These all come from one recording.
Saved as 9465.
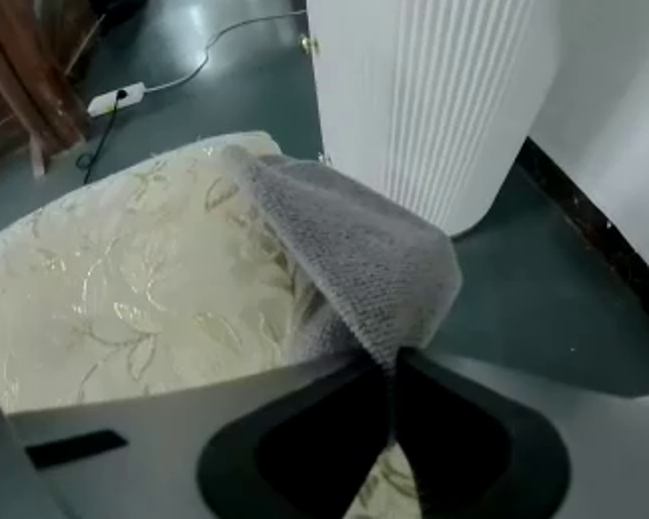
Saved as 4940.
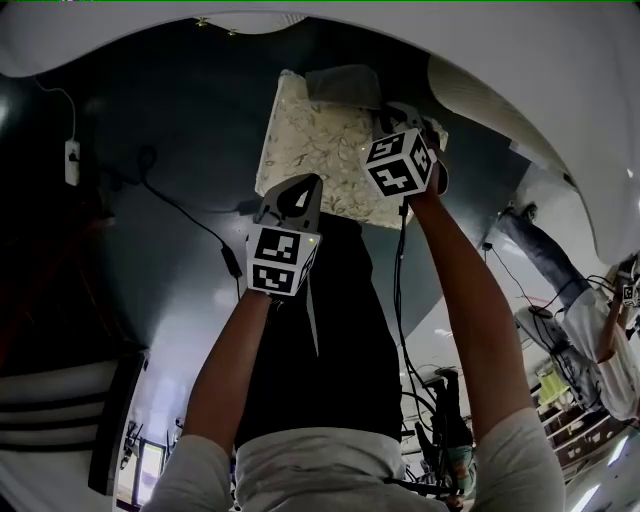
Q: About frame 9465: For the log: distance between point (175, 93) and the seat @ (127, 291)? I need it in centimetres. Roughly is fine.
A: ~114 cm
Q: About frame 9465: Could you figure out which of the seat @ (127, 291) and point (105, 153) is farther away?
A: Point (105, 153)
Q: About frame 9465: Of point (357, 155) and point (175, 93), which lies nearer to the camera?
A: Point (357, 155)
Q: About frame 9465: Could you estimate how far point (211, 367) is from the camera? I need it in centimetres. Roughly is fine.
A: ~14 cm
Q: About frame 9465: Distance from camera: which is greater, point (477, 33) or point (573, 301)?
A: Point (573, 301)
